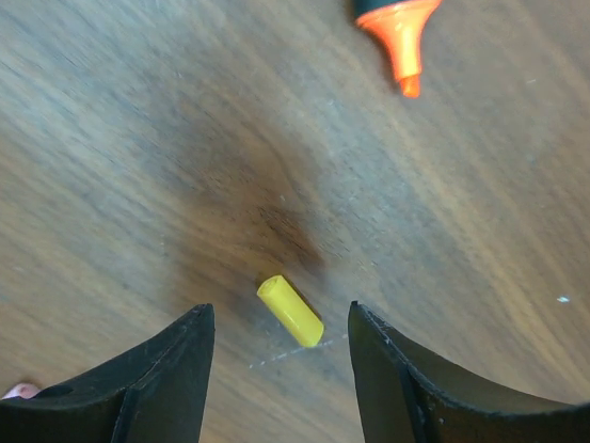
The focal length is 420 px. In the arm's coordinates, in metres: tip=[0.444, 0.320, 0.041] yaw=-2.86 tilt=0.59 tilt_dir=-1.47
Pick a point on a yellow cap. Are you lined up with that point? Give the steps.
Yellow cap: at (276, 293)
Spot straight below the gripper: (275, 294)
Gap right in the picture ≈ 0.000 m
Gap up in the picture ≈ 0.001 m
Picture right, in the arm's axes = (cos(yaw), sin(yaw)) = (cos(-2.86), sin(-2.86)) = (-0.961, -0.278)
Picture up, in the arm's axes = (-sin(yaw), cos(yaw)) = (0.278, -0.961)
Move = gap right * picture right + gap up * picture up = 0.000 * (-0.961, -0.278) + 0.001 * (0.278, -0.961) = (0.000, -0.001) m
New position = tip + move = (0.444, 0.320) + (0.000, -0.001) = (0.444, 0.319) m
Distance to move = sqrt(0.000^2 + (-0.001)^2) = 0.001 m
Lined up (within 0.02 m)? 0.001 < 0.02, so yes
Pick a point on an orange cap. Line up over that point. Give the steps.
Orange cap: at (397, 24)
Spot straight below the gripper: (275, 294)
Gap right in the picture ≈ 0.037 m
Gap up in the picture ≈ 0.092 m
Picture right, in the arm's axes = (cos(yaw), sin(yaw)) = (cos(-2.86), sin(-2.86)) = (-0.961, -0.278)
Picture up, in the arm's axes = (-sin(yaw), cos(yaw)) = (0.278, -0.961)
Move = gap right * picture right + gap up * picture up = 0.037 * (-0.961, -0.278) + 0.092 * (0.278, -0.961) = (-0.010, -0.099) m
New position = tip + move = (0.444, 0.320) + (-0.010, -0.099) = (0.434, 0.221) m
Distance to move = sqrt((-0.010)^2 + (-0.099)^2) = 0.100 m
Lined up before the move (within 0.02 m)? 0.100 >= 0.02, so no
